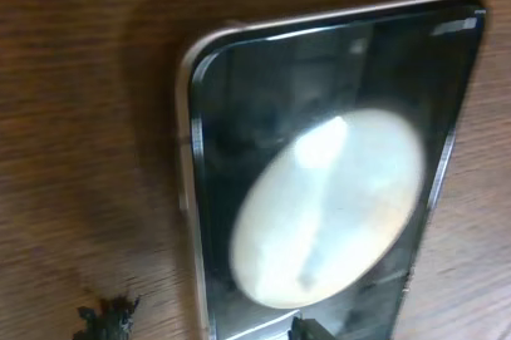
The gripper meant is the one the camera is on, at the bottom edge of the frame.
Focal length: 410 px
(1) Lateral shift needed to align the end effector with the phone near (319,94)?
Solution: 2.0 centimeters right
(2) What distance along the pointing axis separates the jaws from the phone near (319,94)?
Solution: About 0.5 centimeters
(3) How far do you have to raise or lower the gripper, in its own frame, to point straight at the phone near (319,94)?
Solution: 5.5 centimeters up
